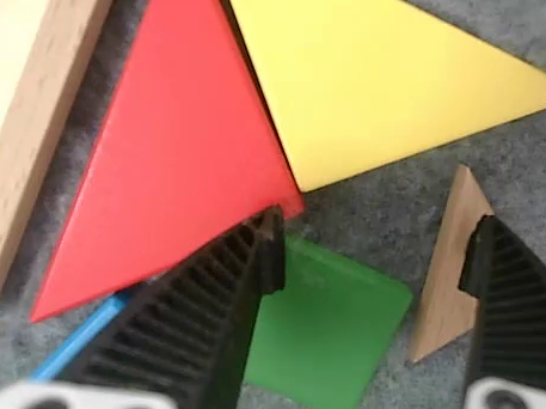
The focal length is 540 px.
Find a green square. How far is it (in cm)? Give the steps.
Pixel: (319, 324)
Edge pixels: (298, 402), (353, 259)
Span in pixels = sqrt((353 - 298)^2 + (402 - 259)^2) = 153 px
Actual span: about 3.6 cm
Depth = focal length * actual span / span in pixels = 540 * 3.6 / 153 = 12.7 cm
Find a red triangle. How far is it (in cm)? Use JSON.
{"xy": [170, 151], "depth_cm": 12.2}
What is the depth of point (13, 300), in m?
0.13
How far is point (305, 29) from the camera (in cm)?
12.3
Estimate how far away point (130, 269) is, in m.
0.12
